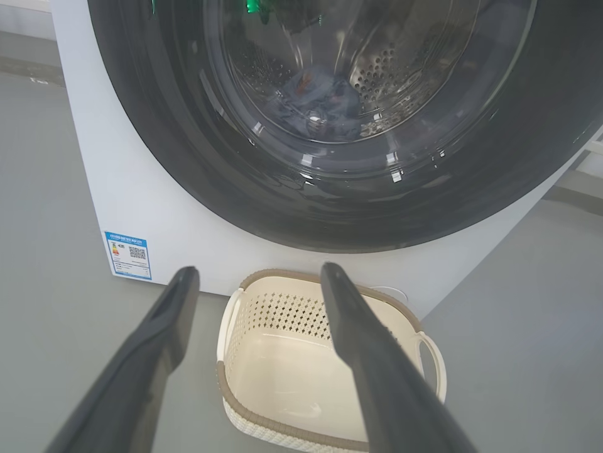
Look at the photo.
Q1. The spot at 183,126 and the spot at 295,343: which is further from the camera?
A1. My answer is the spot at 295,343.

Q2. I want the one farther from the camera, the spot at 157,79 or the spot at 41,193.
A2. The spot at 41,193 is more distant.

Q3. Please tell me the depth of the spot at 222,253 as seen from the camera. No need to be exact.
A3. Looks like 461 mm.

Q4. How far is the spot at 475,138 located from the spot at 222,253? No need to be exact.
A4. Roughly 354 mm in a straight line.

Q5. How far into the scene is the spot at 585,289, counting from the camera? No need to be exact.
A5. It's roughly 847 mm from the lens.

Q6. How distant is the spot at 295,343 from the spot at 41,193? No need to be exact.
A6. Approximately 623 mm.

